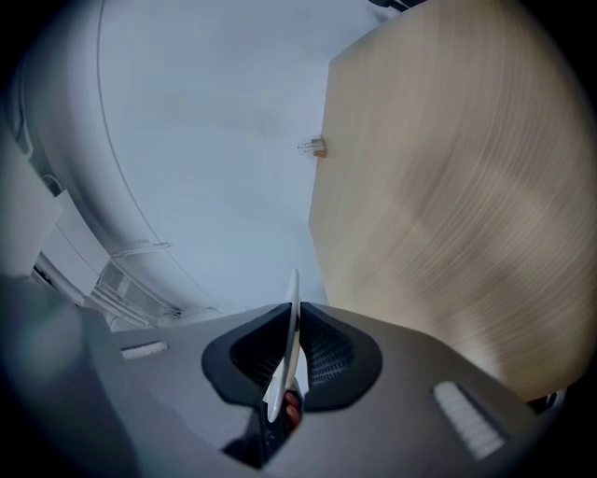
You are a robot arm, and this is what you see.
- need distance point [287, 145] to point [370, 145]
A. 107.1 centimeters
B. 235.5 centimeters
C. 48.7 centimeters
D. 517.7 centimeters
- C. 48.7 centimeters
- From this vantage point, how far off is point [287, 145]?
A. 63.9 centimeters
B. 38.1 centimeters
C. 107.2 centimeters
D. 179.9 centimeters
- A. 63.9 centimeters
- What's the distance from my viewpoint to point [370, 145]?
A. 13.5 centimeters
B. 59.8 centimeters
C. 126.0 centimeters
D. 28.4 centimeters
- D. 28.4 centimeters
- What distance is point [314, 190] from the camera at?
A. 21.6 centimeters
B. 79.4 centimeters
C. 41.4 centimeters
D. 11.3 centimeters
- B. 79.4 centimeters
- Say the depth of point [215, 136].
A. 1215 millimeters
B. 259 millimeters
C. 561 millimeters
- C. 561 millimeters
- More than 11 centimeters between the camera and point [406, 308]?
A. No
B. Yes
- B. Yes
